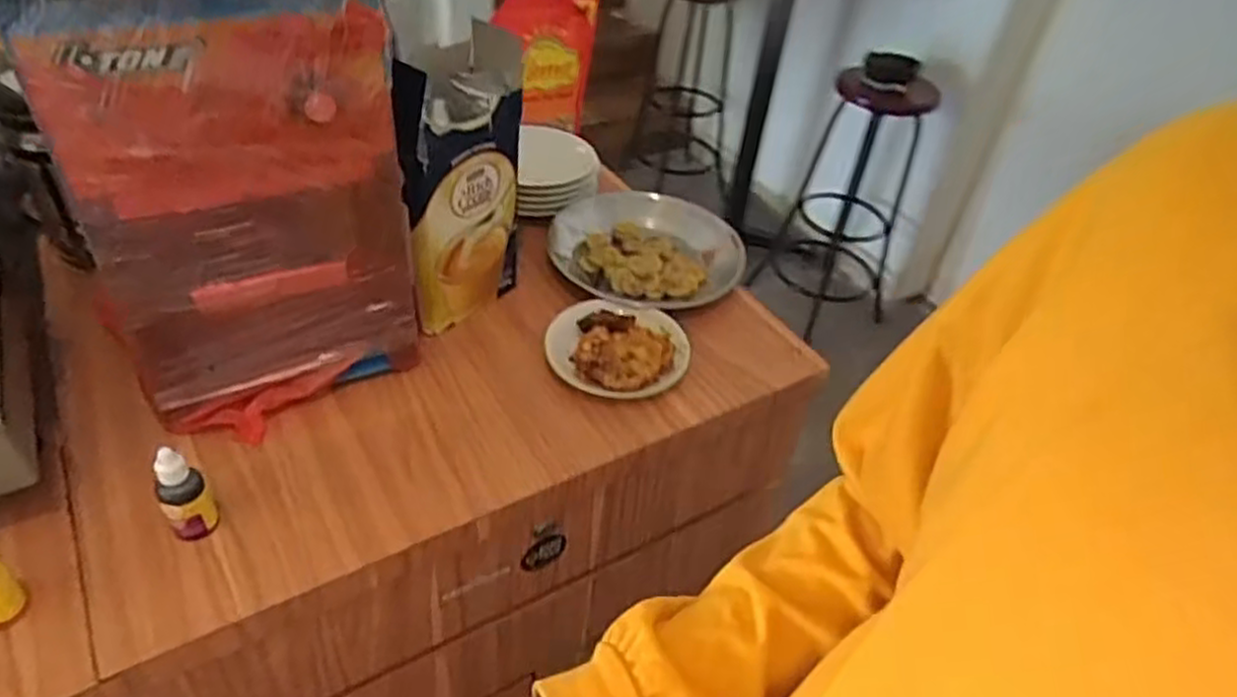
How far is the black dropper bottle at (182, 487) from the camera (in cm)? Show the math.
Endpoints: (160, 446), (205, 536)
Physical span ≈ 7.1 cm
Span in pixels = √((205 − 160)² + (536 − 446)²) = 101 px
Focal length ≈ 770 px
Depth = focal length × physical span / span in pixels = 770 × 7.1 / 101 = 54.1 cm
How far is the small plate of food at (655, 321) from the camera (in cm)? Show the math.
Endpoints: (543, 337), (690, 364)
Physical span ≈ 13.9 cm
Span in pixels = √((690 − 543)² + (364 − 337)²) = 149 px
Depth = focal length × physical span / span in pixels = 770 × 13.9 / 149 = 71.8 cm
